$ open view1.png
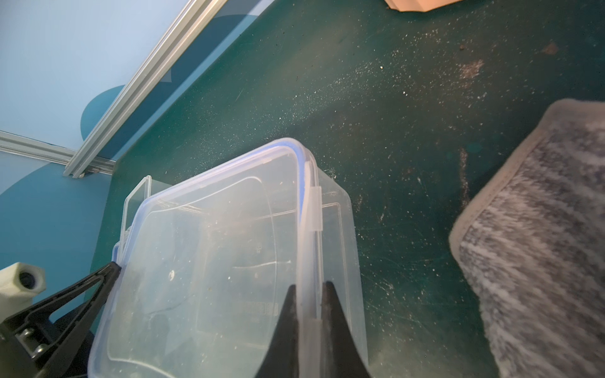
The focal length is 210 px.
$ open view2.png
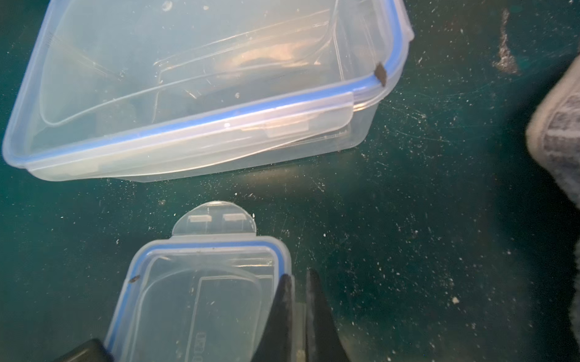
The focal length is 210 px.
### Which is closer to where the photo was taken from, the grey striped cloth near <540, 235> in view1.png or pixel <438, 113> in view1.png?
grey striped cloth near <540, 235> in view1.png

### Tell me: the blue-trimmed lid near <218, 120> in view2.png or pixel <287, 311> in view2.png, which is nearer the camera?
pixel <287, 311> in view2.png

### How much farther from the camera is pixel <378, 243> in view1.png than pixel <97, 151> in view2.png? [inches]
2.1

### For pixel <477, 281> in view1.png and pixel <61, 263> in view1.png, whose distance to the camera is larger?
pixel <61, 263> in view1.png

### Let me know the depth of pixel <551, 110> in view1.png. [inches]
4.6

